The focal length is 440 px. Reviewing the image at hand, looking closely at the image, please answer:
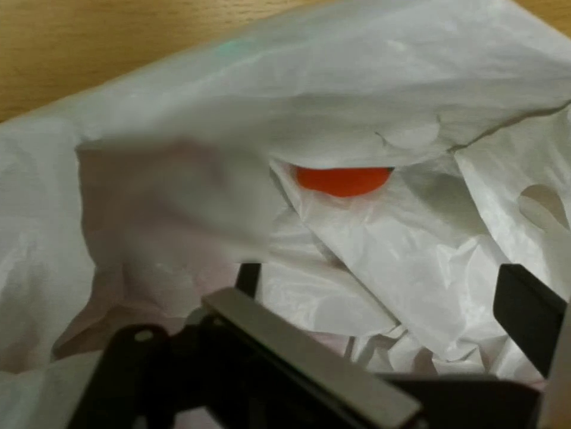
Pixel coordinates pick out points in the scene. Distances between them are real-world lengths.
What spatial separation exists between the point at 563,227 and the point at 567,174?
23 mm

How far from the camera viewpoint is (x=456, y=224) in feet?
0.661

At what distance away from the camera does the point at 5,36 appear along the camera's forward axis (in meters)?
0.208

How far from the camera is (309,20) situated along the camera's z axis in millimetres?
122

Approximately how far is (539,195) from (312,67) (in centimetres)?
11.5

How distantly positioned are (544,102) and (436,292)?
91mm

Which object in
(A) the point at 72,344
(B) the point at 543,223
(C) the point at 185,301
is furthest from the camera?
(C) the point at 185,301

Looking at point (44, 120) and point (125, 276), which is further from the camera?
point (125, 276)

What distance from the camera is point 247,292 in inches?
5.13

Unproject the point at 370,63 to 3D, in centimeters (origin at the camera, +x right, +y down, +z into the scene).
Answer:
(2.5, -4.4, 12.8)

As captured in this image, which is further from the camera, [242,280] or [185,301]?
[185,301]

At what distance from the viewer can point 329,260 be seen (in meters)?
0.225

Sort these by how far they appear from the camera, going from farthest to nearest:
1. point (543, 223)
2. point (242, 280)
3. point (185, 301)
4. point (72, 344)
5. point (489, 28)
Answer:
1. point (185, 301)
2. point (72, 344)
3. point (543, 223)
4. point (242, 280)
5. point (489, 28)

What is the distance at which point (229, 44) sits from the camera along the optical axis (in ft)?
0.413

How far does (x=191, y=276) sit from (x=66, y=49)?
124 mm

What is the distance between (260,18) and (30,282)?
16.0 cm

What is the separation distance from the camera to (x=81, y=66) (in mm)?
213

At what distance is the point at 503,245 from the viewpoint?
0.602 ft

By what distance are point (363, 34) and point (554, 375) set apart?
94 millimetres

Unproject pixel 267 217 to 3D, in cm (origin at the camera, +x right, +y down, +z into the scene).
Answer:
(-0.9, 0.1, 22.3)

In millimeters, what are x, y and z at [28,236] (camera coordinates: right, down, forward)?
(-95, 8, 164)

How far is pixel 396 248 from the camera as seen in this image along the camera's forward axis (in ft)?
0.675

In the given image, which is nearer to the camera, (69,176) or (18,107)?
(69,176)
